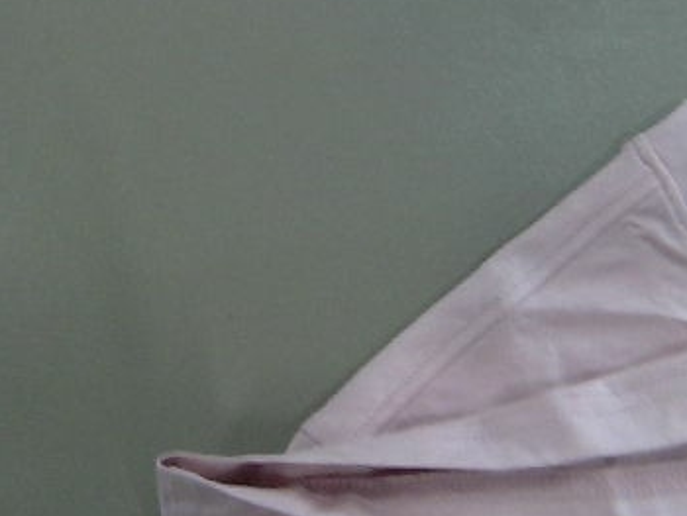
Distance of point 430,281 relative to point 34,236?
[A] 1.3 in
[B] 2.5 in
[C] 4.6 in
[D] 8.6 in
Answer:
[C] 4.6 in
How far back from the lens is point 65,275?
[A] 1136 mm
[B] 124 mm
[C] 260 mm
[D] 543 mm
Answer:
[C] 260 mm
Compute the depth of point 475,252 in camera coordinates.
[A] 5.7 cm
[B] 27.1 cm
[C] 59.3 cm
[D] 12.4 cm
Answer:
[B] 27.1 cm
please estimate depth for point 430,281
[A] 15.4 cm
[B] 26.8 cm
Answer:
[B] 26.8 cm
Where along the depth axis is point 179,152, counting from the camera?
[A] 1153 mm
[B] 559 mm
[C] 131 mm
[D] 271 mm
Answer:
[D] 271 mm
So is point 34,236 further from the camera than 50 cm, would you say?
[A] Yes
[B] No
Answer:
[B] No
